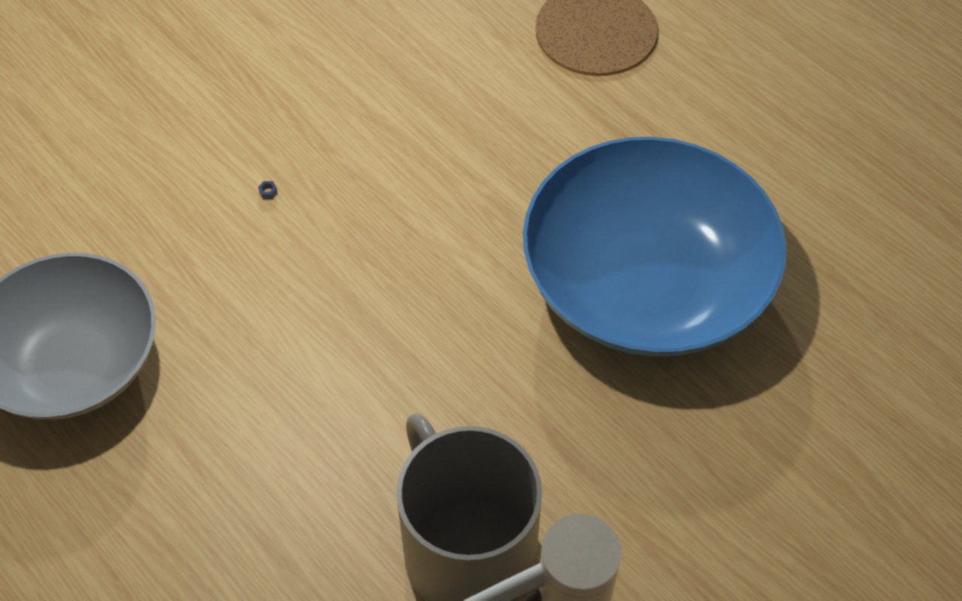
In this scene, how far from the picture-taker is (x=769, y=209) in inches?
38.80

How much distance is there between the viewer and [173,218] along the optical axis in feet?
3.410

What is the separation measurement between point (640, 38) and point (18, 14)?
0.534 metres

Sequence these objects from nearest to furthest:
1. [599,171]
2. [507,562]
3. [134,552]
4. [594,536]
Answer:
[594,536] → [507,562] → [134,552] → [599,171]

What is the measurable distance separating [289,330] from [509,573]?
270 millimetres

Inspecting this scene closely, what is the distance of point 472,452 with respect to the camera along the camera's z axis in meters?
0.853

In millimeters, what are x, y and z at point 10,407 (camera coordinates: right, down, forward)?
(-320, 73, 915)

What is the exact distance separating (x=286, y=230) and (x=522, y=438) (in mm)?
252

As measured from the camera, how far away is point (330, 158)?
1071mm

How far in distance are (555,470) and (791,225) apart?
280 millimetres

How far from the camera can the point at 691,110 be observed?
3.603 feet

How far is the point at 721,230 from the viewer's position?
101.7 cm

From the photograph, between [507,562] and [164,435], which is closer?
[507,562]

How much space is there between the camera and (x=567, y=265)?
1.004m

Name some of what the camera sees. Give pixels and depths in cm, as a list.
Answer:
- bowl (654, 246): 102.0 cm

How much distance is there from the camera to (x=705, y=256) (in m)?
1.014

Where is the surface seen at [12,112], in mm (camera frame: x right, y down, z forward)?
(-383, -154, 1098)

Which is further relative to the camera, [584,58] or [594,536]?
[584,58]
